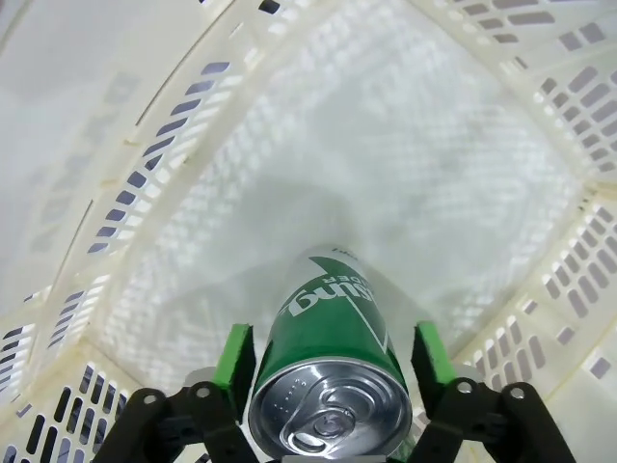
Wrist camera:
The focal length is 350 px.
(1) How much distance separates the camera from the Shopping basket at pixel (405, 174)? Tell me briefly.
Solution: Maybe 209mm.
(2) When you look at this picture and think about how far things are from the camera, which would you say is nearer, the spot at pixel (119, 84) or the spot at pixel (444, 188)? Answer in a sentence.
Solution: The spot at pixel (119, 84) is in front.
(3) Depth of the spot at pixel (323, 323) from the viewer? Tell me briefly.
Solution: Around 117mm.
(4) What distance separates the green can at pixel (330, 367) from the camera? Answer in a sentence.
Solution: It's 97mm away.
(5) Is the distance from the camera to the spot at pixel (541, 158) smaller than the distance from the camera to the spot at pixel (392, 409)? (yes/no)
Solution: No
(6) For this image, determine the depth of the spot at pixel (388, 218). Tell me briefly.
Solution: 215mm, roughly.
